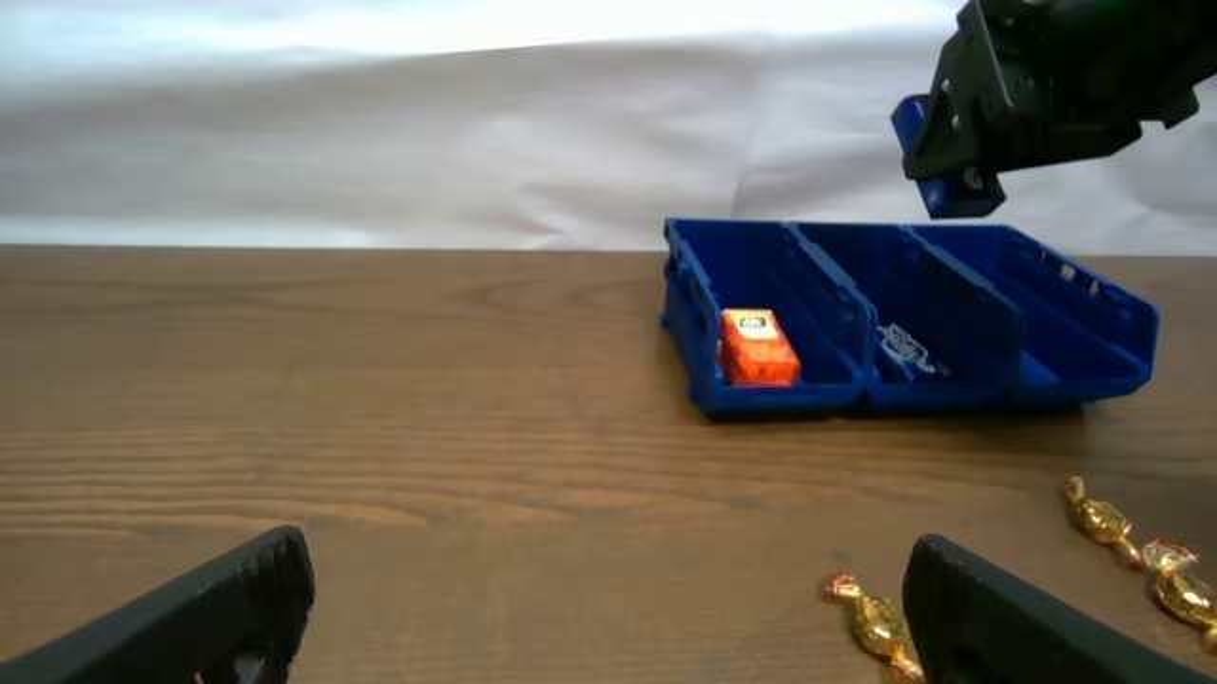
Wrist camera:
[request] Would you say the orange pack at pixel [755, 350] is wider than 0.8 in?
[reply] yes
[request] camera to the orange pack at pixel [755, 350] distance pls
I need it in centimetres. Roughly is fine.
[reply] about 39 cm
